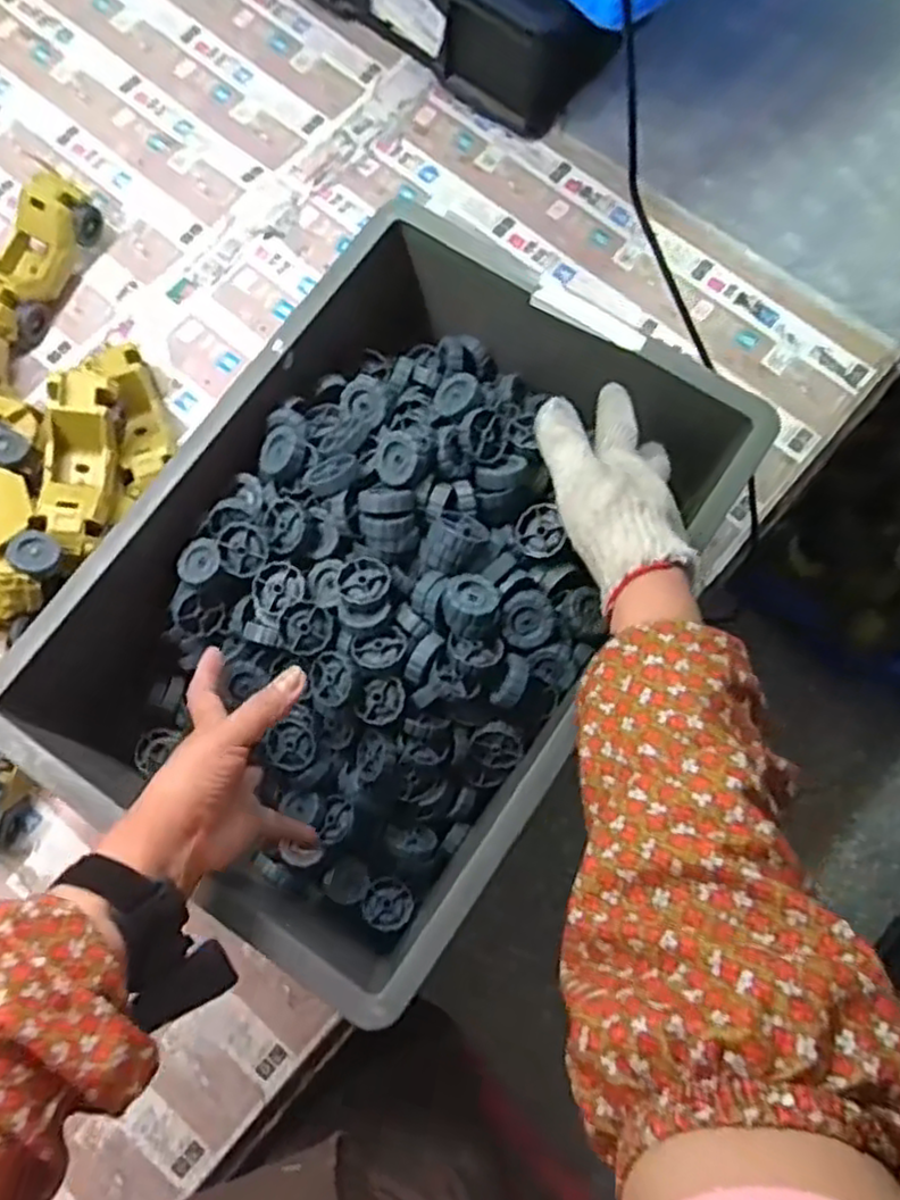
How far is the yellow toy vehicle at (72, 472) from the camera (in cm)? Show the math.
Edges: (88, 370), (72, 554)
Physical size ~ 15.6 cm
Size in the image = sqrt((88 - 72)**2 + (554 - 370)**2) = 185 px
Focal length ~ 760 px
Distance from the camera = focal length * physical size / size in the image = 760 * 15.6 / 185 = 64.1 cm
